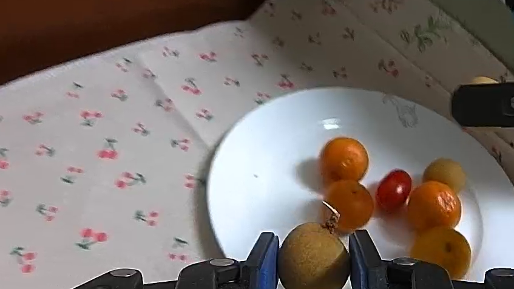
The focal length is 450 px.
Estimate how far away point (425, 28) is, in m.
0.335
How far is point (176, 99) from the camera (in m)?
0.317
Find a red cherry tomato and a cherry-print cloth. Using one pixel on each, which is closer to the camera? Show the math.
Red cherry tomato: pixel (393, 189), depth ~ 27.1 cm
Cherry-print cloth: pixel (14, 169), depth ~ 24.0 cm
Comparison: 24.0 < 27.1
Closer to the camera: cherry-print cloth
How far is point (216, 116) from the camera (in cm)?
31.6
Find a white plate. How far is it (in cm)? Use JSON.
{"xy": [255, 156], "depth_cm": 28.4}
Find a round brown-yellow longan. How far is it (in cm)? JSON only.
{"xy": [315, 275], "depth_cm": 13.6}
